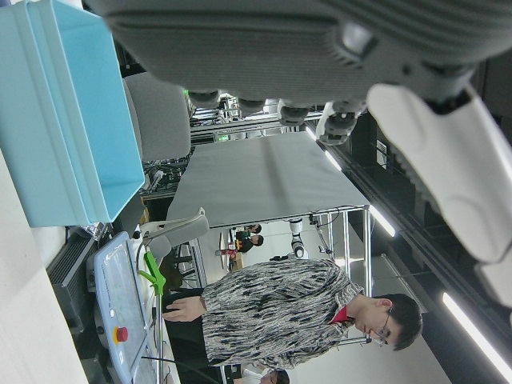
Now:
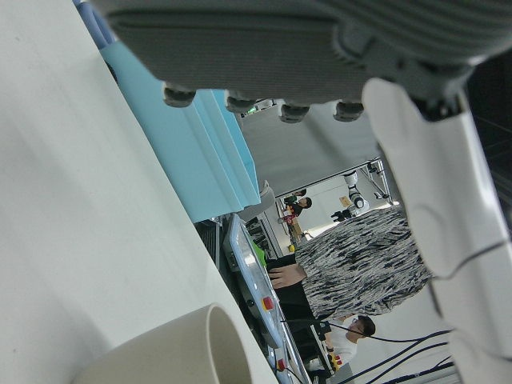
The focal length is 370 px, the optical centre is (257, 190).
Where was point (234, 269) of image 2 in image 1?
[90, 289]
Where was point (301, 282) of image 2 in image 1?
[201, 319]
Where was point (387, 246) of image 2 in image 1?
[296, 299]
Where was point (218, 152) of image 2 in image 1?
[71, 157]
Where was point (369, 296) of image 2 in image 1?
[269, 348]
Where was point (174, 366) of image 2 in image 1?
out of view
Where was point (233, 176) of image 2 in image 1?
[83, 186]
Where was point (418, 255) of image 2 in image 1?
[326, 316]
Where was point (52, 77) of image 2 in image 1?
out of view
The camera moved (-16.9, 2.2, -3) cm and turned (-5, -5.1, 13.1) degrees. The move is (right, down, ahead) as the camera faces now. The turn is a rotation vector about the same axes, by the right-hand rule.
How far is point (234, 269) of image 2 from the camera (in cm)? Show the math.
Same point in image 1: (90, 289)
Lens distortion: small
With the camera's turn undone = (90, 289) rotated by (5, 5.1, -13.1) degrees = (153, 282)
Disparity in x = 153 - 234 = -81 px
Pixels from centre = 153 - 257 = -104 px
Depth = (focal length * move right - pixels from centre * move ahead) / disparity = (370 * (-16.9) - (-104) * (-3)) / (-81) = (-6253 - 312) / (-81) = -6565 / (-81) = 81.0 cm
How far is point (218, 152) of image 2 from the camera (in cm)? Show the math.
Same point in image 1: (71, 157)
Lens distortion: small
With the camera's turn undone = (71, 157) rotated by (5, 5.1, -13.1) degrees = (103, 165)
Disparity in x = 103 - 218 = -115 px
Pixels from centre = 103 - 257 = -154 px
Depth = (focal length * move right - pixels from centre * move ahead) / disparity = (370 * (-16.9) - (-154) * (-3)) / (-115) = (-6253 - 462) / (-115) = -6715 / (-115) = 58.4 cm
